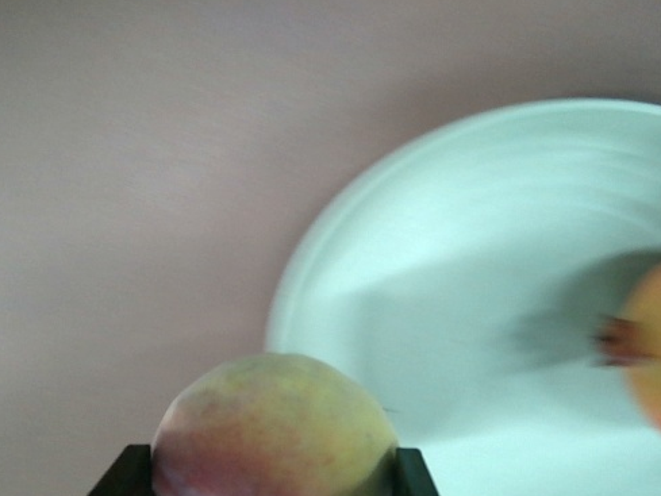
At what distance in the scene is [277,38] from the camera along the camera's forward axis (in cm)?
22.4

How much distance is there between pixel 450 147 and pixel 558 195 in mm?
49

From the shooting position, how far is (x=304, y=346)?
240 mm

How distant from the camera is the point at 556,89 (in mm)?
210

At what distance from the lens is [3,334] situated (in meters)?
0.286

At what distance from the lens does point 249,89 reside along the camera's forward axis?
23.1cm

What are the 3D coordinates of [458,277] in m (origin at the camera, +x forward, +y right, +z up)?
(0.229, 0.056, -0.013)

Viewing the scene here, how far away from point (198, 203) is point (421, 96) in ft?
0.366

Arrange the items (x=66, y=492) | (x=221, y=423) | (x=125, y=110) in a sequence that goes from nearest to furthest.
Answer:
(x=221, y=423)
(x=125, y=110)
(x=66, y=492)

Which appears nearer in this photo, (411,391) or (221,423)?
(221,423)

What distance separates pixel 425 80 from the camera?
8.54 inches

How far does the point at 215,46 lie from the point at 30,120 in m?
0.103

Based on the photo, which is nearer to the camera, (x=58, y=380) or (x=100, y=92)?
(x=100, y=92)

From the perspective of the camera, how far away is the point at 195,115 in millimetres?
238

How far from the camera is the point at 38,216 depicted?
0.868ft

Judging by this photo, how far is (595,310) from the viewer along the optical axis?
22.3 centimetres

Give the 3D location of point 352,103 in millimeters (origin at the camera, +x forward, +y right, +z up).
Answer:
(224, 9, 61)

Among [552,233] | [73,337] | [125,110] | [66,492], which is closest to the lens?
[552,233]

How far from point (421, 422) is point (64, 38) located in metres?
0.245

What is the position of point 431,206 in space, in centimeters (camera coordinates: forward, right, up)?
(22.1, 4.2, 1.7)

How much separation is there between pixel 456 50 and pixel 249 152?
96mm

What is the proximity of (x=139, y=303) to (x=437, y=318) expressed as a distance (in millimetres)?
150

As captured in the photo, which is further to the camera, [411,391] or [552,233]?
[411,391]
